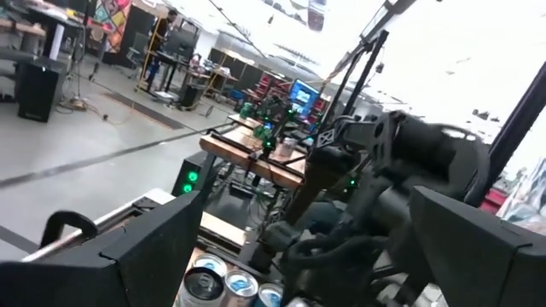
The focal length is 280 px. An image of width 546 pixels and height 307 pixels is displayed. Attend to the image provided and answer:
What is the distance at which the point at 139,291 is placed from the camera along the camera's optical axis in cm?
6.8

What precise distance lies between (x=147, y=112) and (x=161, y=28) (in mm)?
1773

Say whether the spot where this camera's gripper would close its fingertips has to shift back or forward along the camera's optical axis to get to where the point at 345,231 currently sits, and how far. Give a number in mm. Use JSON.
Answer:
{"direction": "forward", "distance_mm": 184}

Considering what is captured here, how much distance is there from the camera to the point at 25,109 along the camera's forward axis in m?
2.798

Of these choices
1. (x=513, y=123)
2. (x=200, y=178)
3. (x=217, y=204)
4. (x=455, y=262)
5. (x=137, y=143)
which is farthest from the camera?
(x=137, y=143)

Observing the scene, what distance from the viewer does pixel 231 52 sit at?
5429 millimetres

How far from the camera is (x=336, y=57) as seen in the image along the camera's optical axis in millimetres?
5134

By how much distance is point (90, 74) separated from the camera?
16.293 ft

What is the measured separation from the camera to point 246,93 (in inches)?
219.18

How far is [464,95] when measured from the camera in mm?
4106

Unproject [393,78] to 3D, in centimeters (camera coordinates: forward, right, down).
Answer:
(459.0, 198.6, -128.3)

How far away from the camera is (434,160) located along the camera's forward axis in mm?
277

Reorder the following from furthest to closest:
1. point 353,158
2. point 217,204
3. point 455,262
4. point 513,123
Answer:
1. point 217,204
2. point 513,123
3. point 353,158
4. point 455,262

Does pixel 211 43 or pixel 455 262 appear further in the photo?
pixel 211 43

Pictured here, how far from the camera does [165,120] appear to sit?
15.686 ft

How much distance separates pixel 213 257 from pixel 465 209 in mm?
409

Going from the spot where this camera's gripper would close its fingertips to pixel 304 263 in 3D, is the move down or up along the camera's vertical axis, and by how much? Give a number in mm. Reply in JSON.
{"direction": "down", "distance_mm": 99}

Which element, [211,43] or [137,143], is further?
[211,43]

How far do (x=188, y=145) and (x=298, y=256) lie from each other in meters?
4.054

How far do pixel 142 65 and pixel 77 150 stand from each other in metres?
3.352

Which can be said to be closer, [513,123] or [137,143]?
[513,123]

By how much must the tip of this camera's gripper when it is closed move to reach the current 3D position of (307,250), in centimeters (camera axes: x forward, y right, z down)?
(21.3, 2.8, 9.1)

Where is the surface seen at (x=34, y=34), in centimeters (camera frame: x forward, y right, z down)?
(301.3, -264.4, -133.5)

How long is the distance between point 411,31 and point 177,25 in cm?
413.1

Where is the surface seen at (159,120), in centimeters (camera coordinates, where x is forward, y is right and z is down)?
(461.0, -193.3, -58.7)

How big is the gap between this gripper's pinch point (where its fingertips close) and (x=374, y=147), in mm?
221

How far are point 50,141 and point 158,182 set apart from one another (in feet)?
3.469
